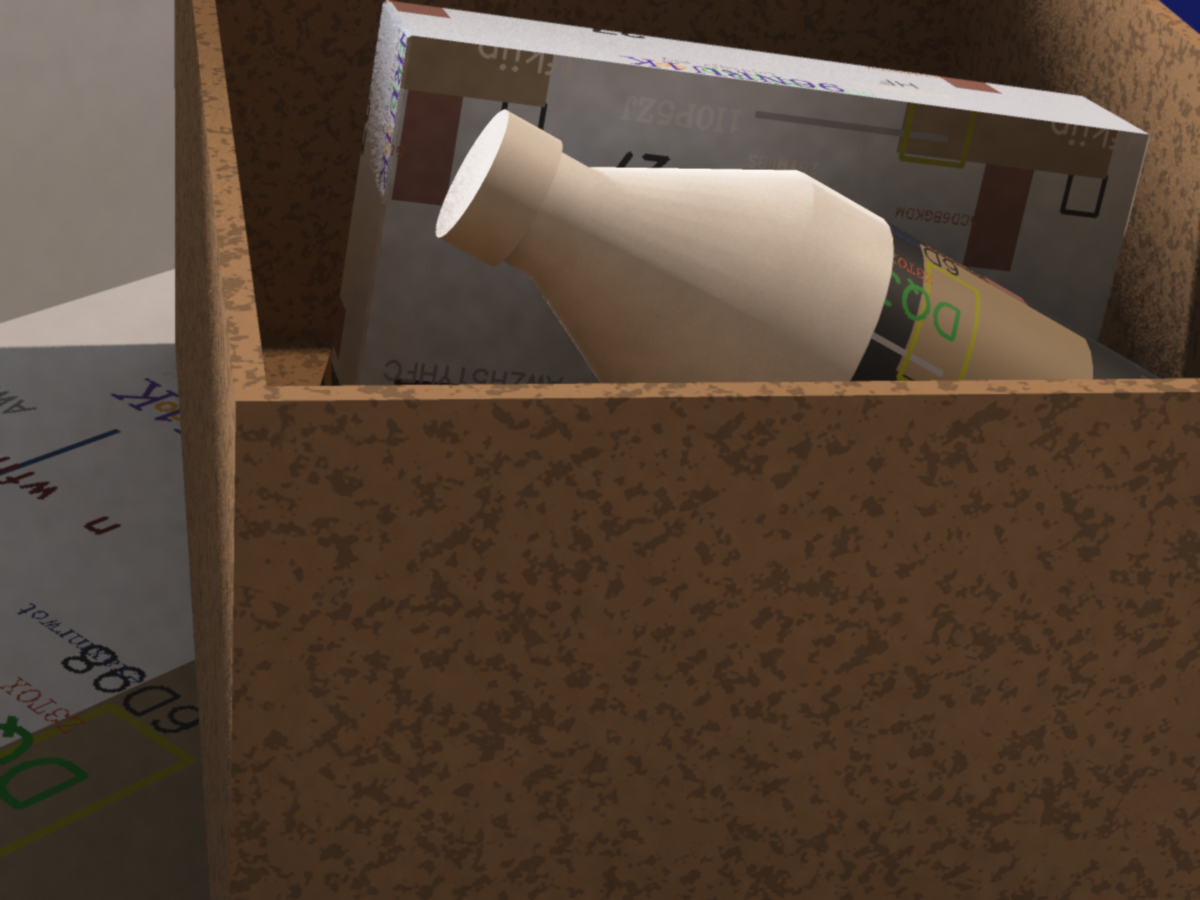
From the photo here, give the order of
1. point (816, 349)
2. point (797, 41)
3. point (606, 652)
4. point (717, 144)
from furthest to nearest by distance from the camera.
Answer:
point (797, 41) > point (717, 144) > point (816, 349) > point (606, 652)

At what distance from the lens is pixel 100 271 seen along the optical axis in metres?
0.975

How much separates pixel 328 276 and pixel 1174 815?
402 millimetres

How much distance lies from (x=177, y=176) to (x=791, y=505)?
37.1 centimetres

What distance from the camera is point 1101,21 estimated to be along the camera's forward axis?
27.34 inches

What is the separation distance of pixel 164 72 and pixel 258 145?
190 millimetres

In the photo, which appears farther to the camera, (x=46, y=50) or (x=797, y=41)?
(x=46, y=50)

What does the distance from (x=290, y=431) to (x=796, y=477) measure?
9.1 centimetres

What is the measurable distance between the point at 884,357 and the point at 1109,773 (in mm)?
95

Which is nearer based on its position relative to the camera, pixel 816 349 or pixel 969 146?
pixel 816 349

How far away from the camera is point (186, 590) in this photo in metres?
0.684

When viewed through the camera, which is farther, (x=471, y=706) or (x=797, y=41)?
(x=797, y=41)

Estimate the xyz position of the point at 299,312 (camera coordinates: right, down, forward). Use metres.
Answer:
(-0.100, -0.046, 0.819)

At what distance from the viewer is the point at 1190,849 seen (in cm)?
50.0

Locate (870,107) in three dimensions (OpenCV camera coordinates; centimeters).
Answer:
(6.3, -8.0, 57.7)

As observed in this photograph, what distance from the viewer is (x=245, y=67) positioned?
30.57 inches

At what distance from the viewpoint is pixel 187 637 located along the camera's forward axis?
663 millimetres

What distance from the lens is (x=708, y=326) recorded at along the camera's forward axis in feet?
1.638

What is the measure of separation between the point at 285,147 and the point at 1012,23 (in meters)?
0.233

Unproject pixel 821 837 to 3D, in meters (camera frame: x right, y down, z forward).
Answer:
(0.043, 0.076, 0.482)

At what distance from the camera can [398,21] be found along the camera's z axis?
1.845 feet

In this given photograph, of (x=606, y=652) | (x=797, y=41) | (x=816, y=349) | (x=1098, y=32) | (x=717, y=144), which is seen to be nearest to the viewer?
(x=606, y=652)

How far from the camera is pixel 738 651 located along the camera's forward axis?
45.7 centimetres
